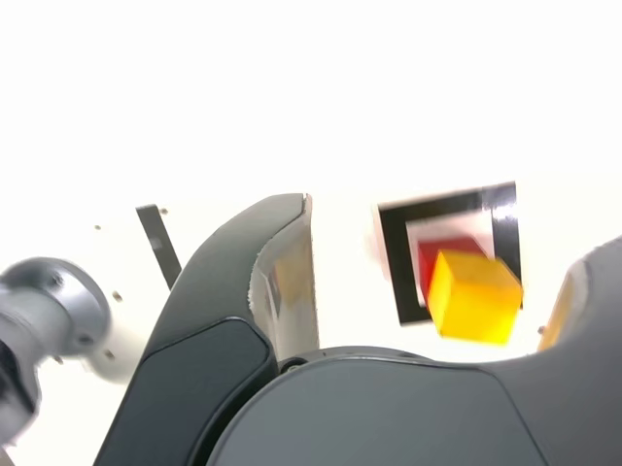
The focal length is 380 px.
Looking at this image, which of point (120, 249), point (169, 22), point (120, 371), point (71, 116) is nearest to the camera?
point (169, 22)

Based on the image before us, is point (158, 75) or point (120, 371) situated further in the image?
point (120, 371)

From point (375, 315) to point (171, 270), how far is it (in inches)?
7.00

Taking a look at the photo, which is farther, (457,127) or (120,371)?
(120,371)

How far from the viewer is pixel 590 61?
23.6cm

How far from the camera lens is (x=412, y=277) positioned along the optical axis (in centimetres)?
30.1

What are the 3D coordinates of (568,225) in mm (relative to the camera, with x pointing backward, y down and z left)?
(-272, -6, -188)

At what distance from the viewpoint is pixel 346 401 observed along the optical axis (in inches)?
2.17

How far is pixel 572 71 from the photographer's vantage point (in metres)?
0.238

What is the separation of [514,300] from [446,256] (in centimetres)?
4.7

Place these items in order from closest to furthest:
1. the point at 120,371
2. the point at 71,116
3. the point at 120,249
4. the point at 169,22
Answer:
1. the point at 169,22
2. the point at 71,116
3. the point at 120,249
4. the point at 120,371

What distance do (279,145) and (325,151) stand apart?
34 mm

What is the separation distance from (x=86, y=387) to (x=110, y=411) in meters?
0.036

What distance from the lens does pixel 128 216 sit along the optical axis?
1.025 ft

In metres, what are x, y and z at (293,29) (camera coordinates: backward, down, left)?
(-0.249, -0.135, 0.010)

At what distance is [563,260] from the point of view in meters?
0.282

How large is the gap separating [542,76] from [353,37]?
12.4 cm

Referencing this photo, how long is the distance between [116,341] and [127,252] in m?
0.099

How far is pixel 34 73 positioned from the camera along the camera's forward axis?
279 millimetres

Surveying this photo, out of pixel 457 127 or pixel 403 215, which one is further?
pixel 403 215

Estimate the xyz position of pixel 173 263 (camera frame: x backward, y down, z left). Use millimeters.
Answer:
(-323, 26, 115)

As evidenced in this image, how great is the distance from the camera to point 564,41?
234 millimetres

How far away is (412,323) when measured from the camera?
1.038 ft
